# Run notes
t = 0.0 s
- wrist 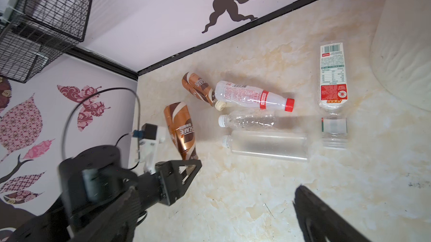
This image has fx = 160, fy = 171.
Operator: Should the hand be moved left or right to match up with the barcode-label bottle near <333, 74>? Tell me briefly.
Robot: Pretty sure it's right.
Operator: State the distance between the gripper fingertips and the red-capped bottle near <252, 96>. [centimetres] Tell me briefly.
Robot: The red-capped bottle near <252, 96> is 32.7 cm away.
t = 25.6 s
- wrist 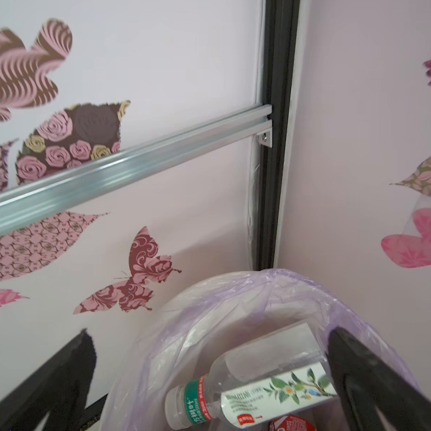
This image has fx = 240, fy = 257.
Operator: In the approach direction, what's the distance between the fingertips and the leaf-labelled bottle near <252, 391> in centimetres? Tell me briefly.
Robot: About 8.0 cm.
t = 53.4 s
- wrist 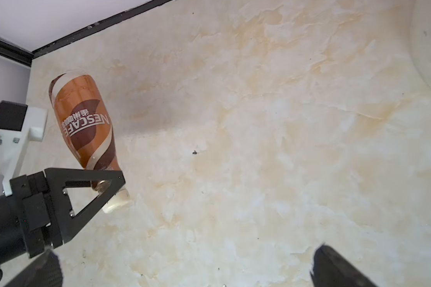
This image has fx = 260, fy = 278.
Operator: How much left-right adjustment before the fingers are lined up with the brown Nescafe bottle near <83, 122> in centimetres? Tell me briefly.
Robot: Maybe 11.6 cm left.
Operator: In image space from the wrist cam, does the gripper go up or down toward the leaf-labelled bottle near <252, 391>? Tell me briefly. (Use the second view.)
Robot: Head down to aim at the leaf-labelled bottle near <252, 391>.
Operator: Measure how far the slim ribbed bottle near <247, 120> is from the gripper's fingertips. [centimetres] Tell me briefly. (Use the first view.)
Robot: approx 34.8 cm
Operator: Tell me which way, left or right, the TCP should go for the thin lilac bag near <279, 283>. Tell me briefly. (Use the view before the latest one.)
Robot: right
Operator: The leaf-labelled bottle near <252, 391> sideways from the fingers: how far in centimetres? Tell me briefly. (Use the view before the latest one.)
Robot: For the leaf-labelled bottle near <252, 391>: 4.5 cm right.
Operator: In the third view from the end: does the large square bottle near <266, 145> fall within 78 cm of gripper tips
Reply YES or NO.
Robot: YES
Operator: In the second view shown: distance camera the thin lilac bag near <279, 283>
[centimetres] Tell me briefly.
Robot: Close to 28.6 cm.
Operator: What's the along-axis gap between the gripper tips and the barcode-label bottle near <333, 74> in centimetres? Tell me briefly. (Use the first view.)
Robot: Close to 23.9 cm.
